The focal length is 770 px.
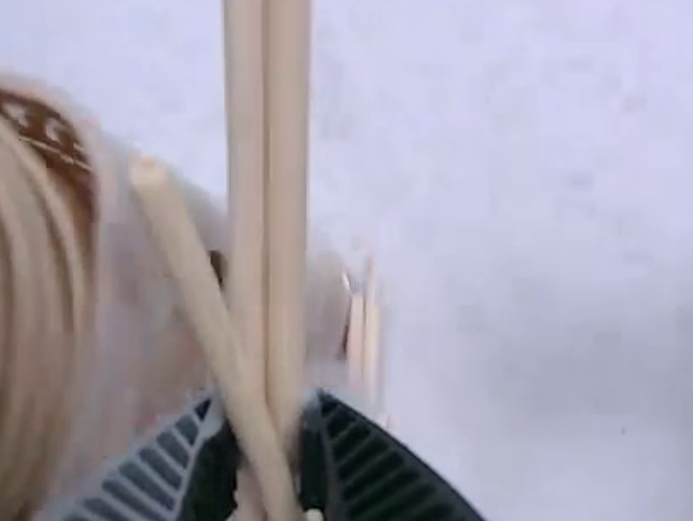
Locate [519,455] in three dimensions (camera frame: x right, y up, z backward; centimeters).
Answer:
(5.4, -6.1, -24.7)

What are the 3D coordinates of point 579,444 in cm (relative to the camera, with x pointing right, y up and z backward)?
(7.1, -5.7, -24.3)

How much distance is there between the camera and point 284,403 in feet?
0.413

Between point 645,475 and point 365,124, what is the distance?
0.469 feet

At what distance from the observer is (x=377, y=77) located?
0.271 meters

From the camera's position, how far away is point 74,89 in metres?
0.298

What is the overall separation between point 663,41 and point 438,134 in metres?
0.073

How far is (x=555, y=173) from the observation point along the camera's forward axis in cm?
25.4

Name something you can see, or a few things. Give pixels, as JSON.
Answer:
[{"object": "basket", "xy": [122, 314]}]

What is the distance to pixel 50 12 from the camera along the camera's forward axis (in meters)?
0.305

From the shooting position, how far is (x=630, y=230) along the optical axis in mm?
247

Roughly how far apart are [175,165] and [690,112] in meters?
0.173

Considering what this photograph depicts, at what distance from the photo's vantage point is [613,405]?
242 mm

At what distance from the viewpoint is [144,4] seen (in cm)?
29.5

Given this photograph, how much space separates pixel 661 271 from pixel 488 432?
2.85 inches
